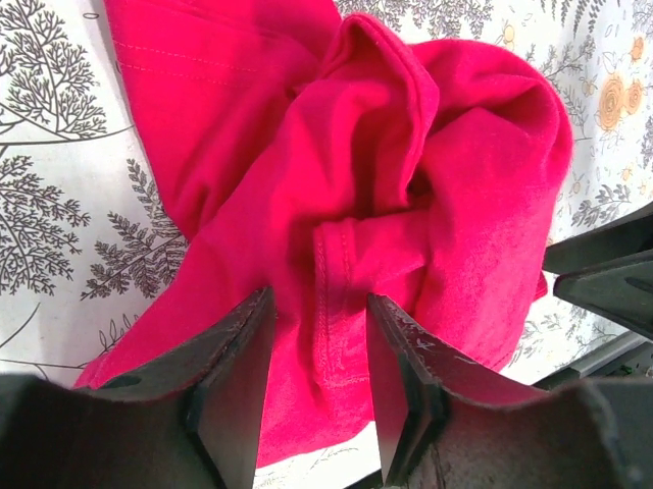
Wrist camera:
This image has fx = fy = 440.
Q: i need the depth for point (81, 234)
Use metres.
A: Depth: 0.155 metres.
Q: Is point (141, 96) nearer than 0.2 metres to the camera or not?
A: Yep.
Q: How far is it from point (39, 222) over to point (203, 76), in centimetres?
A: Around 7.6 centimetres.
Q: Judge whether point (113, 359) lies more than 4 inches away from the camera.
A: Yep.
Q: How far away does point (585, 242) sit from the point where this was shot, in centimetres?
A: Approximately 27.8 centimetres.
